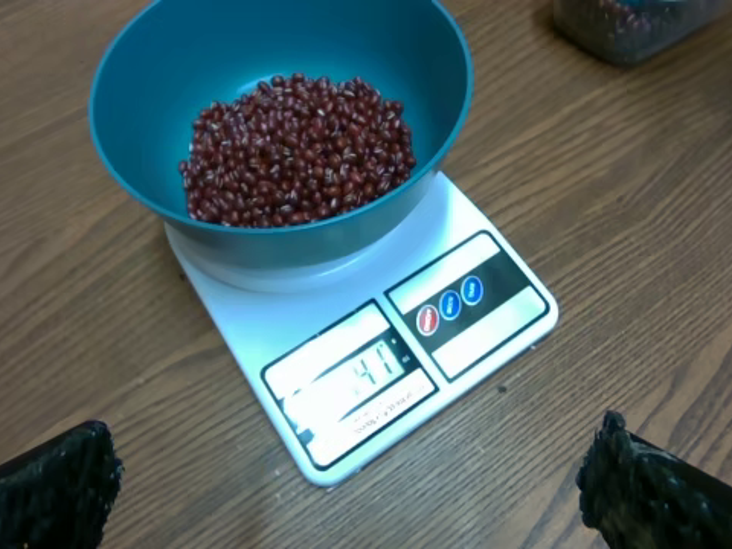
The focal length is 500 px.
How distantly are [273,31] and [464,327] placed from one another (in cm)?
19.4

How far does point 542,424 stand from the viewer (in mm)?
244

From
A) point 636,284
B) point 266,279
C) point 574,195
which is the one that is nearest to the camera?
point 266,279

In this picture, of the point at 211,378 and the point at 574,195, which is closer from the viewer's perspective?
the point at 211,378

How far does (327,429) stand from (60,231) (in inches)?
8.38

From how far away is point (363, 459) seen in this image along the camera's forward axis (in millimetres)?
224

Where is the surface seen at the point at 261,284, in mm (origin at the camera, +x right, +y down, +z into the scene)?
(-49, 5, 231)

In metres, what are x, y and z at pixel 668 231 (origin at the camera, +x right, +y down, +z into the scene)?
(0.179, -0.026, 0.293)

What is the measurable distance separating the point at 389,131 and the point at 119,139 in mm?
131

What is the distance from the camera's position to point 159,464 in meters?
0.238

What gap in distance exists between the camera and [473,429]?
243mm

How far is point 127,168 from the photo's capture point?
0.697 ft

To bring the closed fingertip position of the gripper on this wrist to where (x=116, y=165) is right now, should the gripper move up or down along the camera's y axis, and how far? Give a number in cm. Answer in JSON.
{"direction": "up", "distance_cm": 7.8}

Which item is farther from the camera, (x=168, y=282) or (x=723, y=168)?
(x=723, y=168)

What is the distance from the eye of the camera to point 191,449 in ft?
0.792

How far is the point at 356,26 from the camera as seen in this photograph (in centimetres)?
27.1

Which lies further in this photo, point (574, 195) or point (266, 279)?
point (574, 195)

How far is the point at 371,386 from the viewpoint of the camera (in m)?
0.237

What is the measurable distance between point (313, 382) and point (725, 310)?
0.740 ft

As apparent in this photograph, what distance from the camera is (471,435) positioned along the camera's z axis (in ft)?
0.794

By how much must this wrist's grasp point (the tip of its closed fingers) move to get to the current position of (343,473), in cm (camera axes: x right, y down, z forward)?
(-0.8, 5.6, 12.7)

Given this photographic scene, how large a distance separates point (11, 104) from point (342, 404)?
338 mm

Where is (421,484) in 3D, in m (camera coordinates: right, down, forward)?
(0.026, 0.099, 0.232)

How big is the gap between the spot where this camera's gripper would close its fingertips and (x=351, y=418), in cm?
14.0

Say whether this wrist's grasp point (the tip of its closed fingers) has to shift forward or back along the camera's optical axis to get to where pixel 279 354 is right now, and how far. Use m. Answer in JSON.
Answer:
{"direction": "forward", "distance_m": 0.146}

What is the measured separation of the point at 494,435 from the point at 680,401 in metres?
0.096

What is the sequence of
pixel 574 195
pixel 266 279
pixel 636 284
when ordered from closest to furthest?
pixel 266 279 < pixel 636 284 < pixel 574 195
